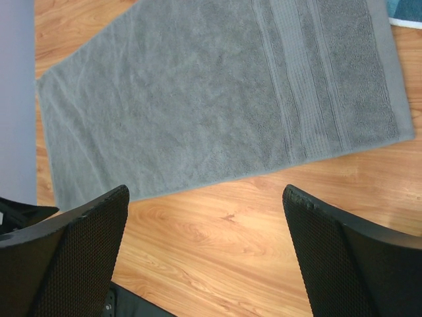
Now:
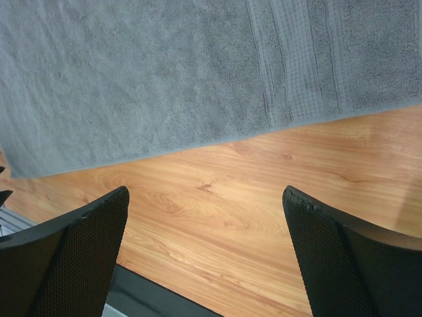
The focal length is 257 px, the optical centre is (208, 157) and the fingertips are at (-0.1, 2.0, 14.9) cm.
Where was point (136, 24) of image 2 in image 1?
[189, 89]
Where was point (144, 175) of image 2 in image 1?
[176, 207]
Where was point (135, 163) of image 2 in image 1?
[170, 197]
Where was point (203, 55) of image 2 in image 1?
[238, 111]
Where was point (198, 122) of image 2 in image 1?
[232, 160]
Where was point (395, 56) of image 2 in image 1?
[376, 111]
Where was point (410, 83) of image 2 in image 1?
[389, 128]
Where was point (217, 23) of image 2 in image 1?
[250, 90]
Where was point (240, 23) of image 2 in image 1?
[266, 90]
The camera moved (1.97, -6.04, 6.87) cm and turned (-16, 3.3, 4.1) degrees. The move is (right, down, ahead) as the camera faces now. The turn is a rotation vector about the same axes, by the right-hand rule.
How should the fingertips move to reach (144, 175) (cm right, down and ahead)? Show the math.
Same point in image 1: (176, 207)
Lens distortion: small
Corrected for the turn = (176, 207) rotated by (16, -3.3, -4.1) degrees = (162, 137)
Disparity in y = 137 - 175 = -38 px
Pixels from centre = 137 - 157 = -20 px
Depth = (focal length * move down - pixels from centre * move ahead) / disparity = (257 * (-6.04) - (-20) * 6.87) / (-38) = (-1552.28 - (-137.4)) / (-38) = -1414.88 / (-38) = 37.2 cm
Right of the camera = (x - centre x) * depth / focal length = (144 - 208) * 37.2 / 257 = -9.3 cm
Down from the camera = (y - centre y) * depth / focal length = (175 - 157) * 37.2 / 257 = 2.6 cm
Offset = (right, down, depth) - fingertips = (-9.3, 2.6, 37.2) - (-0.1, 2.0, 14.9) = (-9.2, 0.6, 22.3) cm
Between the fingers? no
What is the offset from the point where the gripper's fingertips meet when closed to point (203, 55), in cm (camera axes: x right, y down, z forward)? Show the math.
Same point in image 1: (238, 111)
Lens distortion: small
Corrected for the turn = (238, 111) rotated by (16, -3.3, -4.1) degrees = (219, 30)
Disparity in y = 30 - 55 = -25 px
Pixels from centre = 30 - 157 = -127 px
Depth = (focal length * move down - pixels from centre * move ahead) / disparity = (257 * (-6.04) - (-127) * 6.87) / (-25) = (-1552.28 - (-872.49)) / (-25) = -679.79 / (-25) = 27.2 cm
Right of the camera = (x - centre x) * depth / focal length = (203 - 208) * 27.2 / 257 = -0.5 cm
Down from the camera = (y - centre y) * depth / focal length = (55 - 157) * 27.2 / 257 = -10.8 cm
Offset = (right, down, depth) - fingertips = (-0.5, -10.8, 27.2) - (-0.1, 2.0, 14.9) = (-0.4, -12.8, 12.3) cm
Between the fingers? no
